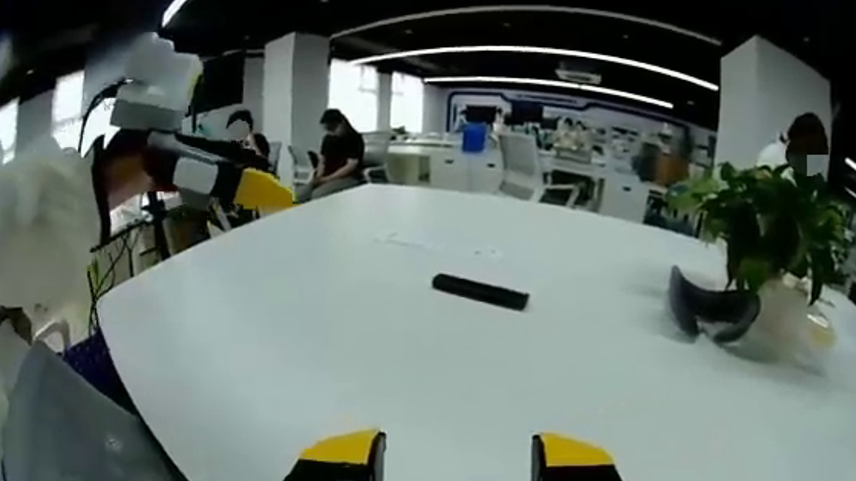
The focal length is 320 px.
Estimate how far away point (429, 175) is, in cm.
292.4
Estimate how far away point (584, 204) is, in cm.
245.6
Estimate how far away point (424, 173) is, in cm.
295.8
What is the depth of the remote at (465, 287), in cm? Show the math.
True span: about 15.1 cm
Edges: (432, 279), (527, 303)
Apparent span = sqrt((527 - 432)^2 + (303 - 279)^2) = 98 px
Depth = focal length * true span / apparent span = 320 * 15.1 / 98 = 49.3 cm
